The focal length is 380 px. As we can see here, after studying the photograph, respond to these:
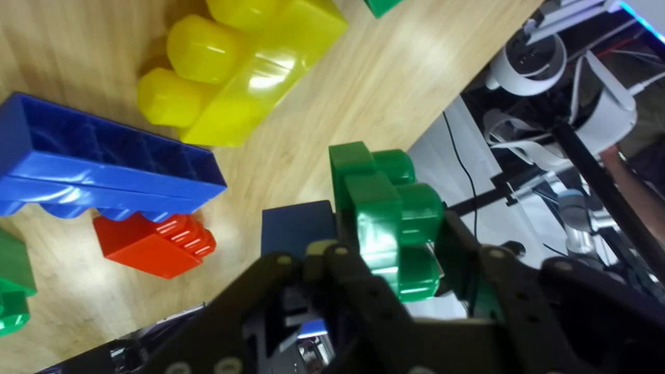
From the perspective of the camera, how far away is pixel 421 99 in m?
0.358

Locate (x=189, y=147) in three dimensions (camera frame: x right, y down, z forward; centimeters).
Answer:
(-9.4, -2.7, 25.2)

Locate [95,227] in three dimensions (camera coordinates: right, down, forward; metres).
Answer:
(-0.170, 0.028, 0.274)

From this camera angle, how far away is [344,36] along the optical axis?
224 mm

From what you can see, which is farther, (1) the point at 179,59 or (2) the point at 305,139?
(2) the point at 305,139

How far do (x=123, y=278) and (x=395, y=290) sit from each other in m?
0.351

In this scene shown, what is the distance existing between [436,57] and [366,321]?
0.857 feet

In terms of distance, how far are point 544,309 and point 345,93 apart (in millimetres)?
219

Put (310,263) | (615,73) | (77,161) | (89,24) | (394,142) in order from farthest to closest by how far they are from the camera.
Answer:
(615,73) > (394,142) > (77,161) > (89,24) > (310,263)

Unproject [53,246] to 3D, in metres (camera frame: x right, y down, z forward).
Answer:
(-0.207, 0.043, 0.282)

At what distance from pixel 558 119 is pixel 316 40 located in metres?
0.536

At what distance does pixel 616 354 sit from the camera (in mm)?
103

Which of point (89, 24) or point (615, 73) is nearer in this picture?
point (89, 24)

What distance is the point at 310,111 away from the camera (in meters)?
0.280

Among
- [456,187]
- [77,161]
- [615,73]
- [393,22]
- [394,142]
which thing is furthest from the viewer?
[456,187]

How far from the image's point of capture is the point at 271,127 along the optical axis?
275mm

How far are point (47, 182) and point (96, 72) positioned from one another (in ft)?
0.176

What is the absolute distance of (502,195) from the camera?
0.761 meters

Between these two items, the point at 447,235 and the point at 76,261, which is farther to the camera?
the point at 76,261

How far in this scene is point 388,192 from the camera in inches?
5.97

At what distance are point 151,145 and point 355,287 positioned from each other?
175 mm

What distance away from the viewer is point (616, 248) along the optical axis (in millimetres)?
1946

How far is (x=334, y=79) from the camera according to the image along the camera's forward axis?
0.259 metres
